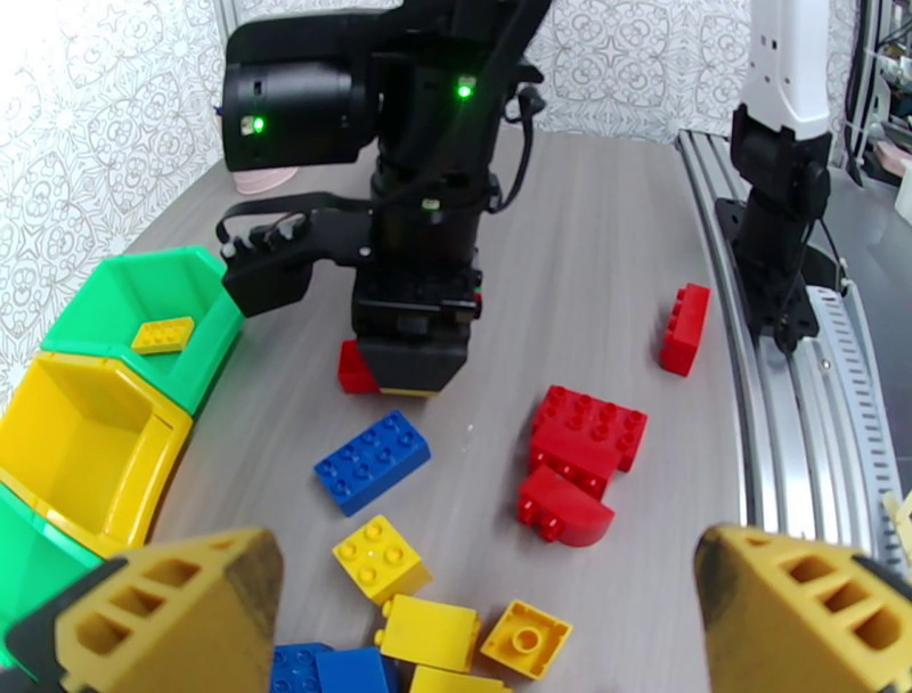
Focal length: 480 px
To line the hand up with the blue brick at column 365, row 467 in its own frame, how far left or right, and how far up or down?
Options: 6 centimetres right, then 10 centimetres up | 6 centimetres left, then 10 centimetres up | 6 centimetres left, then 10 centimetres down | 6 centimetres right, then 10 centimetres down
6 centimetres left, then 10 centimetres down
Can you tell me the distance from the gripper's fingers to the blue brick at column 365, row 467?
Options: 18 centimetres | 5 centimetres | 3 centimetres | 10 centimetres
18 centimetres
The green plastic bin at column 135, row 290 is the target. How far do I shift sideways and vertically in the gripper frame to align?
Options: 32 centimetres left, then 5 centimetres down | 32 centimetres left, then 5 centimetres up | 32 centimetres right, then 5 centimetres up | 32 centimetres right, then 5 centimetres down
32 centimetres left, then 5 centimetres down
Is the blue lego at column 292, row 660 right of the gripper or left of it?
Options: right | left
left
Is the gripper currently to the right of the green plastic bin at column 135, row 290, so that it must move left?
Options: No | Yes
Yes
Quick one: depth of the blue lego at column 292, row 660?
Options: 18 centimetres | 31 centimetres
18 centimetres
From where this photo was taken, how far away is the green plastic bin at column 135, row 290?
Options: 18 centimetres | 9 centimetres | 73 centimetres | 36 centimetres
36 centimetres
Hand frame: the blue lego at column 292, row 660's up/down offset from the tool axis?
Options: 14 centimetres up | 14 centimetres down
14 centimetres down
